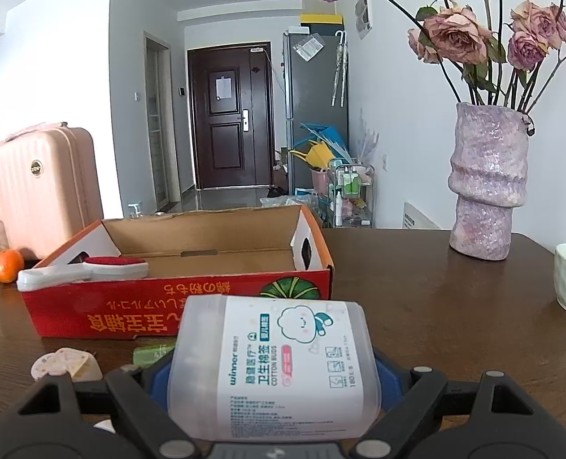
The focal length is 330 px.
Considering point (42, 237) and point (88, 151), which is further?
point (88, 151)

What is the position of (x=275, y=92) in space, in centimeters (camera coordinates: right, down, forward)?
(-10.2, -193.5, 440.2)

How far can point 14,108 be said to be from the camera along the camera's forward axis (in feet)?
7.608

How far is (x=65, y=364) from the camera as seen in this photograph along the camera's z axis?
0.212m

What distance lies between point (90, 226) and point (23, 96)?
314.5 cm

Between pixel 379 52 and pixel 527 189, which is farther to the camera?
pixel 379 52

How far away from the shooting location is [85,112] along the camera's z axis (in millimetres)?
2396

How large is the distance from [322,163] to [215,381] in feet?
8.289

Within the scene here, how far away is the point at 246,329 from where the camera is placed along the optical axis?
12.2 cm

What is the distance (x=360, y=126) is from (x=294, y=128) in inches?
28.99

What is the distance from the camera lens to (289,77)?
2780mm

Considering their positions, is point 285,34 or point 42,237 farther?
point 285,34

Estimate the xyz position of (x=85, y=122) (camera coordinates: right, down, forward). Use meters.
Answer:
(-1.677, -0.983, 2.426)

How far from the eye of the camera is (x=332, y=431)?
99mm

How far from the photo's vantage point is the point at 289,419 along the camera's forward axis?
0.324ft

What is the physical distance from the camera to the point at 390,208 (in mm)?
1713

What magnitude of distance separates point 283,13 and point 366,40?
8.667 feet

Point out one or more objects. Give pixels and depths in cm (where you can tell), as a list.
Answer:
- red cardboard box [132,312]: 28.3 cm
- clear cotton bud box [276,366]
